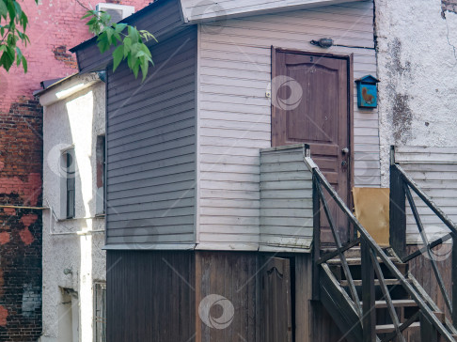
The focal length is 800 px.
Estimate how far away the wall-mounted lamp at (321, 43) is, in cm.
1000.8
